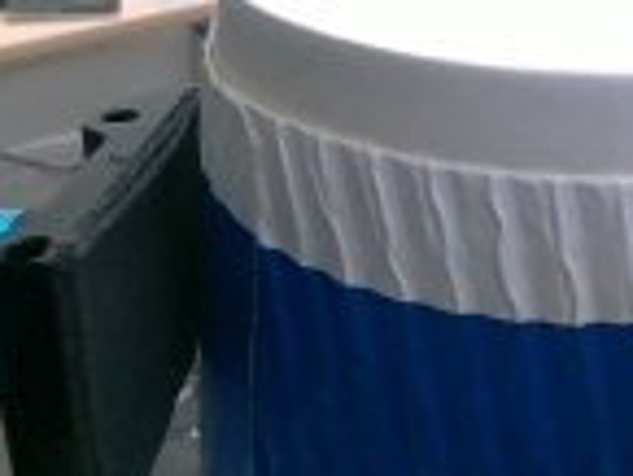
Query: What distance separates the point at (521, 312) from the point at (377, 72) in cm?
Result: 2.0 cm
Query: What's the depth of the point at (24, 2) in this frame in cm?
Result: 148.5 cm
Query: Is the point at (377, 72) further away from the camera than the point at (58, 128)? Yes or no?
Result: no
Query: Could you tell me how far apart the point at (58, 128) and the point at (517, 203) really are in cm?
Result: 197.8 cm
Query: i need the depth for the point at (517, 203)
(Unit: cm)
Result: 6.5 cm
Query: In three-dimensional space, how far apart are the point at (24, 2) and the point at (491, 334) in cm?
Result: 153.4 cm
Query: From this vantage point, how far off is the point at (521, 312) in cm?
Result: 6.8 cm
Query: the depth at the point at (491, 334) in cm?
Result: 6.9 cm
